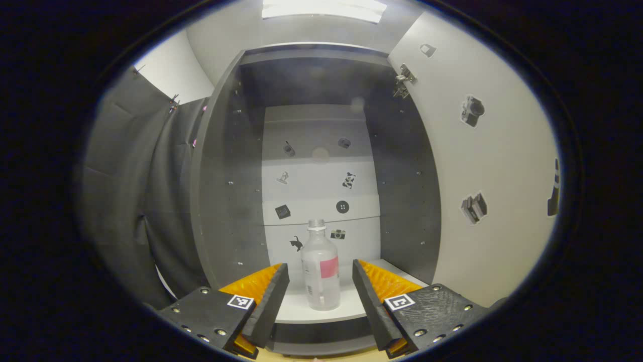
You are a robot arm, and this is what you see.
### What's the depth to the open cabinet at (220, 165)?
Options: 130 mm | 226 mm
226 mm

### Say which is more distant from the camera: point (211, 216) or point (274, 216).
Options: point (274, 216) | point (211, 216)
point (274, 216)

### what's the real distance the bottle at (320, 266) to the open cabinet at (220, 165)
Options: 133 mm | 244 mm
244 mm

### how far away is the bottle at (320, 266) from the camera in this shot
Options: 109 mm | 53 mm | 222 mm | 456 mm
222 mm

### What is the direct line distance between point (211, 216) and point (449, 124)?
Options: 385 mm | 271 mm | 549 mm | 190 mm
385 mm

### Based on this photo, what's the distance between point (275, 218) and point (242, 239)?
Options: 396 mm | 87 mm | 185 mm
185 mm

